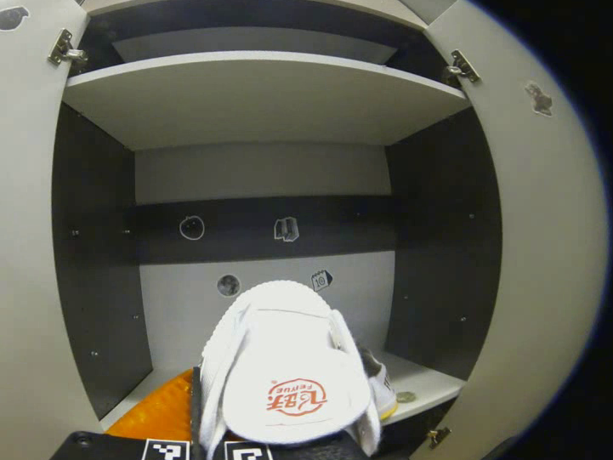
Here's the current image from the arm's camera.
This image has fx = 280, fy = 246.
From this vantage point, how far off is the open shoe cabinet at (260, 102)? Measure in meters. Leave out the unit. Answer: 0.307
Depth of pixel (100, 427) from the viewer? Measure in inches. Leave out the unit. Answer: 5.6
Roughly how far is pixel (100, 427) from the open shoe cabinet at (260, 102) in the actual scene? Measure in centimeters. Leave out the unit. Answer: 46.4
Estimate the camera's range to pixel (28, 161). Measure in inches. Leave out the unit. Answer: 4.4
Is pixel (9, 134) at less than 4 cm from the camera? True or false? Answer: false
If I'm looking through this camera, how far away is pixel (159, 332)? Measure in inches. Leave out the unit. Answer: 16.3
